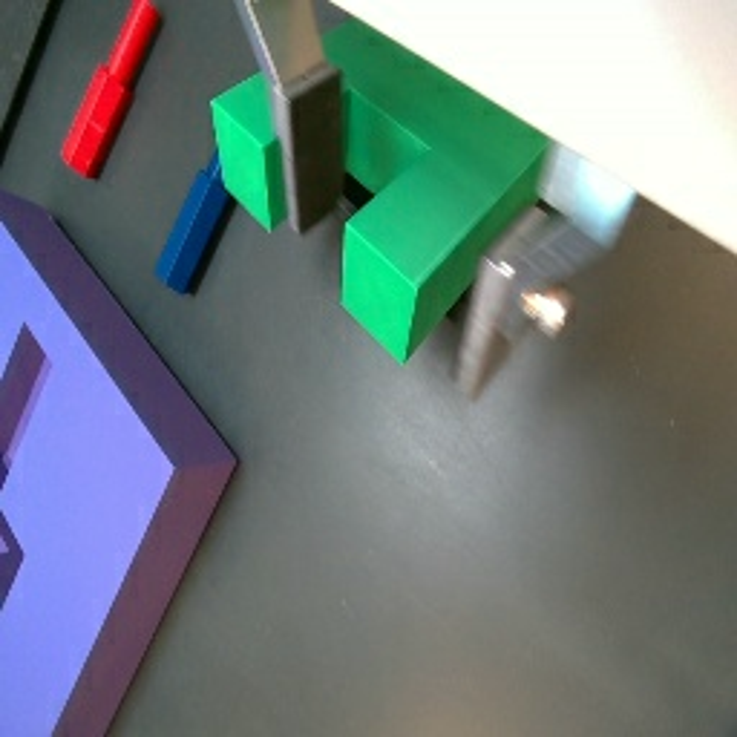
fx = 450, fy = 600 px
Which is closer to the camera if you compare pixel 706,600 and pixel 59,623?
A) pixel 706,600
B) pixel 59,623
A
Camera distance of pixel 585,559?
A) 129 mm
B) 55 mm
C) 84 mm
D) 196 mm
D
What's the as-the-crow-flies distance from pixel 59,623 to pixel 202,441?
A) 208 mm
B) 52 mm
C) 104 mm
C
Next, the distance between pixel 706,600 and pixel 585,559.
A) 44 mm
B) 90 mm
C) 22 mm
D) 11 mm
A
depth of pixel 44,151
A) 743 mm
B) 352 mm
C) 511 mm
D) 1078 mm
B
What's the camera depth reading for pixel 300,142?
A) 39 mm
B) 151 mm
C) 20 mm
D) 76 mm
B
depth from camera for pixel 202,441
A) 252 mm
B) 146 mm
A
